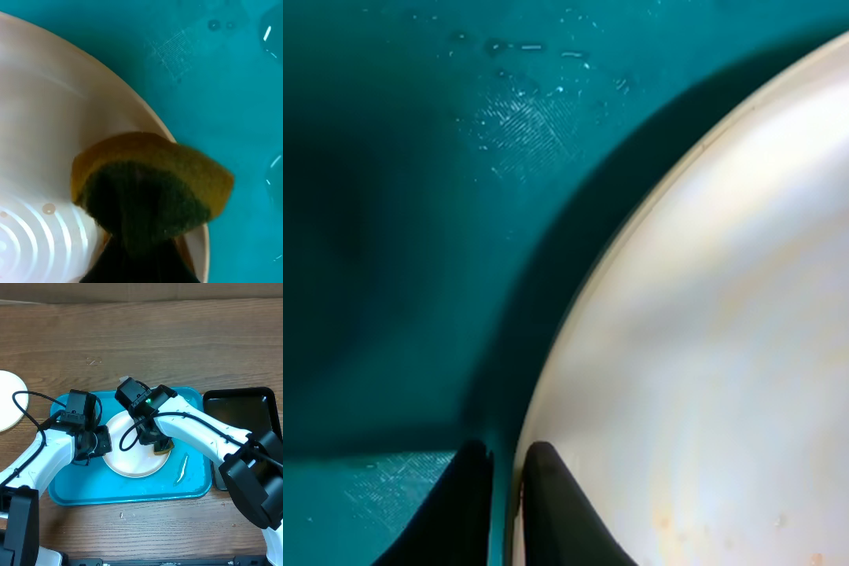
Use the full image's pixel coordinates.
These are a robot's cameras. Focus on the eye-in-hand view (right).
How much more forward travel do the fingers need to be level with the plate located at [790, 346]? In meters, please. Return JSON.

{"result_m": 0.022}

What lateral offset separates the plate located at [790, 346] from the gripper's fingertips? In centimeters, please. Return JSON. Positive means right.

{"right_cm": 6.2}

